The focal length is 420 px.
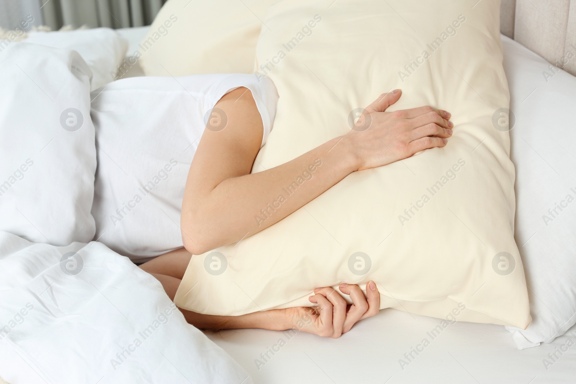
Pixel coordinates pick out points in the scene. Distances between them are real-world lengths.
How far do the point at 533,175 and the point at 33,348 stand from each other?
32.4 inches

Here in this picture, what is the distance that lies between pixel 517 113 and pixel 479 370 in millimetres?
479

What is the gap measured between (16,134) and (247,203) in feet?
1.53

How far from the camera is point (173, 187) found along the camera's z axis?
0.89m

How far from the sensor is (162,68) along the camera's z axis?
51.0 inches

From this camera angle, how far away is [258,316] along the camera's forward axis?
77cm

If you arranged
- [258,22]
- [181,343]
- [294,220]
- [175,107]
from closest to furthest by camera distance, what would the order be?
[181,343]
[294,220]
[175,107]
[258,22]

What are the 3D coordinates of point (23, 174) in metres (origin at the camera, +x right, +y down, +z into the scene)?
(-0.49, -0.03, 0.79)

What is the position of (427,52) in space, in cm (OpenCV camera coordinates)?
(26, -26, 79)

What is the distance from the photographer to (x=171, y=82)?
0.91 m

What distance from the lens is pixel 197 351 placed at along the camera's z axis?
59 centimetres

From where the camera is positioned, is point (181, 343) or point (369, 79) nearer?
point (181, 343)

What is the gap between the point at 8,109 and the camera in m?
0.80

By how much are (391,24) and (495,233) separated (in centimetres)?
44

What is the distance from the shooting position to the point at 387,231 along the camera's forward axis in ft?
2.15

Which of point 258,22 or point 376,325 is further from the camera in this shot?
point 258,22

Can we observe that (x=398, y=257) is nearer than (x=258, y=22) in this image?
Yes

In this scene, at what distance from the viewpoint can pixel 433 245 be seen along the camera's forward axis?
2.11 feet

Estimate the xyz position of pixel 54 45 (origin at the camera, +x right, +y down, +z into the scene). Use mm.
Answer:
(-702, -442, 1273)

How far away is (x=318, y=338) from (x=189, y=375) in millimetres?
252

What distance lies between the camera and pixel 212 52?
1204 millimetres

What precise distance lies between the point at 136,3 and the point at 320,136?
2.13 metres

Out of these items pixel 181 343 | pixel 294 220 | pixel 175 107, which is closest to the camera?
pixel 181 343
